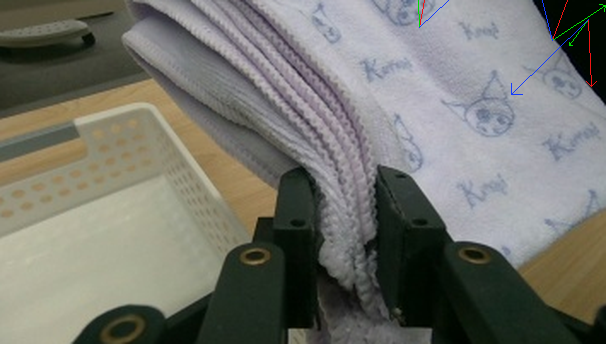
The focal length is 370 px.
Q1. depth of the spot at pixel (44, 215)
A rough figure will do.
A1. Approximately 34 cm.

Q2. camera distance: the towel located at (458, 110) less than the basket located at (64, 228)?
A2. Yes

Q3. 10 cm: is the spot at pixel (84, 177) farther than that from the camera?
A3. Yes

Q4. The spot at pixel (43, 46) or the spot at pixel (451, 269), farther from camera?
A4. The spot at pixel (43, 46) is further away.

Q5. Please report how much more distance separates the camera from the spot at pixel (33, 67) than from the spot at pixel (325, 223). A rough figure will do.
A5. Looks like 147 cm.

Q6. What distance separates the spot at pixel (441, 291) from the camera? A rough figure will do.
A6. It's roughly 7 cm from the lens.

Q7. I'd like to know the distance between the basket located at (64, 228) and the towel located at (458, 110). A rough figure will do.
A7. That's roughly 34 cm.

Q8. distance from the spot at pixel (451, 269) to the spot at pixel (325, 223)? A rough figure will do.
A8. Just about 3 cm.

